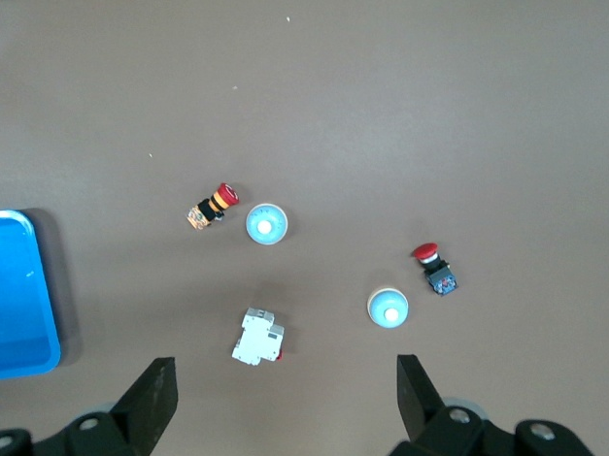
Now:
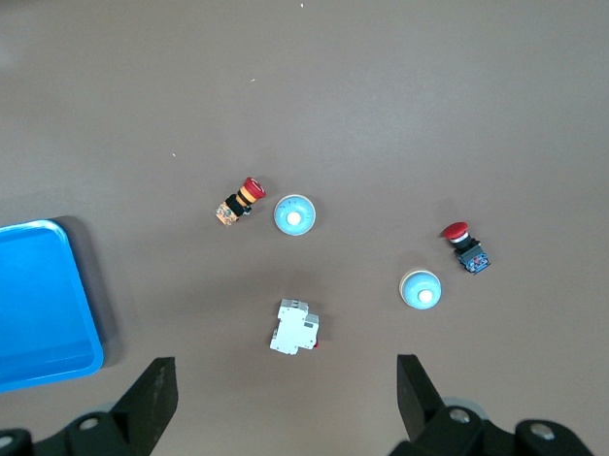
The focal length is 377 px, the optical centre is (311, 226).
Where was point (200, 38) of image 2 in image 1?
[186, 42]
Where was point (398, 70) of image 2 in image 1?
[378, 89]
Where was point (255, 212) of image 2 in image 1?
[227, 219]
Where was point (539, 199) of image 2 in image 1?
[509, 226]
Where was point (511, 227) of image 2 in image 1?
[480, 251]
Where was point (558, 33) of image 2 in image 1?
[533, 67]
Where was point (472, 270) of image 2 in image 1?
[440, 291]
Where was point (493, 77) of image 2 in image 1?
[470, 103]
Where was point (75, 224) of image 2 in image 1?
[43, 217]
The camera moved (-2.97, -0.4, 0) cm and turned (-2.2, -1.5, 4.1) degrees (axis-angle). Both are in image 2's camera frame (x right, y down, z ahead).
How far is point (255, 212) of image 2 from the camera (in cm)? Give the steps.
In image 1: (227, 219)
Lens distortion: small
Without the rotation = (227, 219) rotated by (2.2, 1.5, -4.1) degrees = (236, 210)
Parallax in x = 236 − 255 = -19 px
Pixels from centre = 236 − 311 = -75 px
Depth = (focal length × move right − pixels from centre × move ahead) ÷ parallax = (377 × (-2.97) − (-75) × 0) ÷ (-19) = (-1119.69 − 0) ÷ (-19) = -1119.69 ÷ (-19) = 58.9 cm
